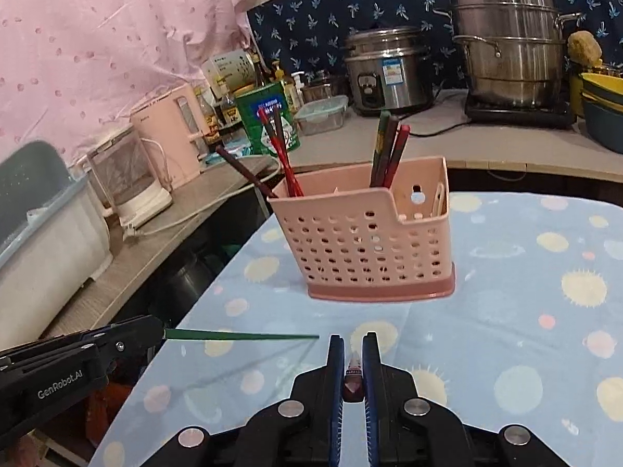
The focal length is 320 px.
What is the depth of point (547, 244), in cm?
38.2
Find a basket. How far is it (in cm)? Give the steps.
Position in the image: (362, 244)
Edges: (287, 242), (449, 226)
Size in the image = sqrt((449 - 287)**2 + (242 - 226)**2) = 163 px
Real size ~ 17.9 cm
Depth = focal length * real size / size in the image = 320 * 17.9 / 163 = 35.1 cm
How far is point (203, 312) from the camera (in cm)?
44.4
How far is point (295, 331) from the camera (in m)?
0.38
